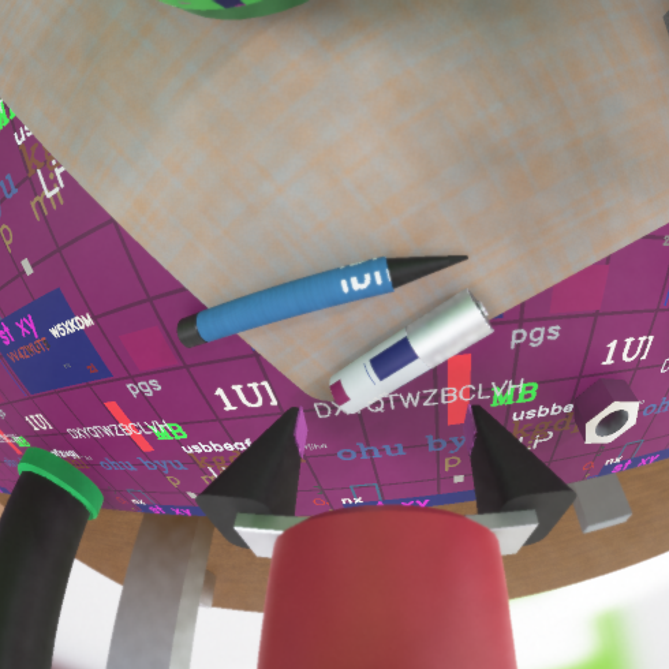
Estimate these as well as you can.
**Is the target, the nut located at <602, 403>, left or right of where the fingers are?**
right

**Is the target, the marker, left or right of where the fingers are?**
left

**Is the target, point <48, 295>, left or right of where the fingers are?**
left

